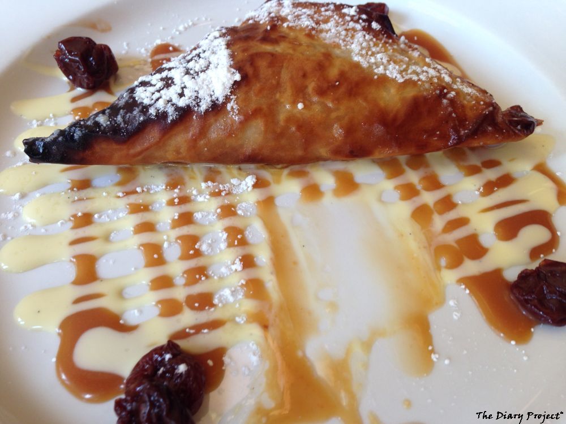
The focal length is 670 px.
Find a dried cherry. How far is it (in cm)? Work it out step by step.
Location: (85, 61)
Edges: (57, 49), (114, 73)
Size in the image = sqrt((114 - 57)**2 + (73 - 49)**2) = 62 px
Actual size ~ 1.8 cm
Distance from the camera = focal length * actual size / size in the image = 670 * 1.8 / 62 = 19.5 cm
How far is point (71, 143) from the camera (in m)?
0.170
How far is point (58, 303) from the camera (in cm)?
16.1
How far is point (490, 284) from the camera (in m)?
0.165
